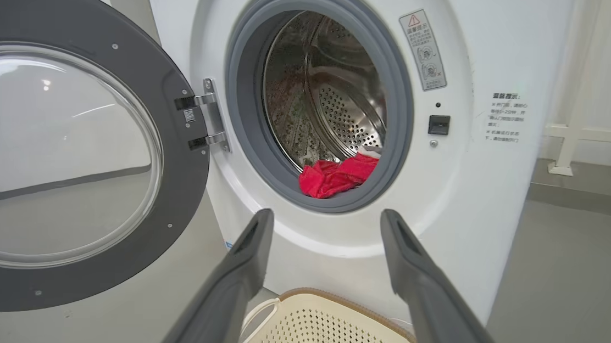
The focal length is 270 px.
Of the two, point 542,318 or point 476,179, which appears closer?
point 476,179

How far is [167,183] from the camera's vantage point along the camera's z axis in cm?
49.9

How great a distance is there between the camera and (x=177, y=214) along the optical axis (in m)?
0.52

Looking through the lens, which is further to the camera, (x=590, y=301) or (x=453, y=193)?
(x=590, y=301)

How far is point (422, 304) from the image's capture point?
64 millimetres

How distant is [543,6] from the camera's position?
21.6 centimetres

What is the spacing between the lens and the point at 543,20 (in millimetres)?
219

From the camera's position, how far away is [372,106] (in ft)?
2.47

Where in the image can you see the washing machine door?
(61, 157)

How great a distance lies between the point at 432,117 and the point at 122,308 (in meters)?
0.92

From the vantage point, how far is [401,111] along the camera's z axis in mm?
334

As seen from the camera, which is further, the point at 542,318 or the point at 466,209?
the point at 542,318

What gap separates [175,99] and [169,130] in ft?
0.18

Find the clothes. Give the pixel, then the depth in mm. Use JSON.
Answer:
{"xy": [337, 175], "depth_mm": 532}

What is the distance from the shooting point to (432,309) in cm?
6.1

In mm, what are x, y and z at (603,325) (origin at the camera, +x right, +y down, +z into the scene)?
(650, 333, 497)

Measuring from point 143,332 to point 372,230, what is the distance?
646 mm

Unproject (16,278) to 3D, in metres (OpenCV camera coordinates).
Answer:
(-0.429, 0.158, 0.383)

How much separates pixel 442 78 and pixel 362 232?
0.26 meters
